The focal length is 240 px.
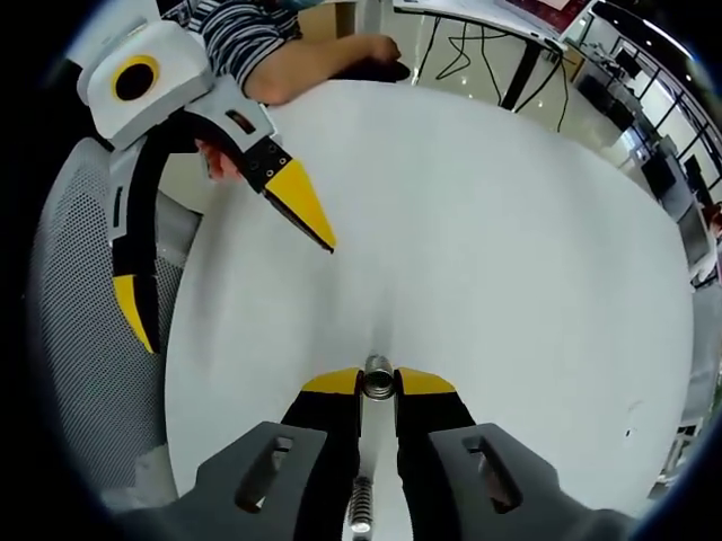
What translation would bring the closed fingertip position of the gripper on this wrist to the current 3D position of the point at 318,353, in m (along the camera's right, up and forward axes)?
(-0.041, -0.001, 0.037)

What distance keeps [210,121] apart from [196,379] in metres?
0.197

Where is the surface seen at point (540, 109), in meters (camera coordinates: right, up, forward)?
(1.353, 1.248, 1.218)

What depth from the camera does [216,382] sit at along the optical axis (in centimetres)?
15.0

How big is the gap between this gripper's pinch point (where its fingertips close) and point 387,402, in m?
0.044

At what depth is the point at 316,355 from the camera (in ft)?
0.530

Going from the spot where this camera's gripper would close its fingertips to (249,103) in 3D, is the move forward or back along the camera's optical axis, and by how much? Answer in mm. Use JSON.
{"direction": "back", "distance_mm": 25}

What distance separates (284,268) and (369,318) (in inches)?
3.05

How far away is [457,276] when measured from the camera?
0.599 ft

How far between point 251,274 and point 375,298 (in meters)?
0.104

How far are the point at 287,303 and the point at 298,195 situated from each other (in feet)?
0.312

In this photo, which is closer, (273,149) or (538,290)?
(273,149)

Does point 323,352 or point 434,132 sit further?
point 434,132

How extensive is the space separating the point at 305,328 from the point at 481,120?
0.327 m

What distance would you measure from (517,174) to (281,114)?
0.303 meters

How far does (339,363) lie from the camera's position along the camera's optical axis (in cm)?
16.0

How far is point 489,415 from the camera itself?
145mm

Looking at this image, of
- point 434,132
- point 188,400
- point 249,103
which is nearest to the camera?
point 249,103

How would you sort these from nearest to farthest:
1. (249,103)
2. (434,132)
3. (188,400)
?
(249,103), (188,400), (434,132)

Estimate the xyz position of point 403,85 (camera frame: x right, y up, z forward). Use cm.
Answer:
(4.8, 26.9, 27.7)

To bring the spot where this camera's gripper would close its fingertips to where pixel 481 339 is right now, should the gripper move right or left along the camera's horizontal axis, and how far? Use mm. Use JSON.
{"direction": "right", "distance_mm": 82}

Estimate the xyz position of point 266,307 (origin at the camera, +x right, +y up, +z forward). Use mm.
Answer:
(-81, -32, 173)

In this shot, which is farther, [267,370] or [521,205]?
[521,205]

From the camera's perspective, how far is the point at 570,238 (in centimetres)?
19.9

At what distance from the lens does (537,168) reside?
9.07 inches

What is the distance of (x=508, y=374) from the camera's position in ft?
0.511

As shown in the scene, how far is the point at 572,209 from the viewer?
21.3 cm
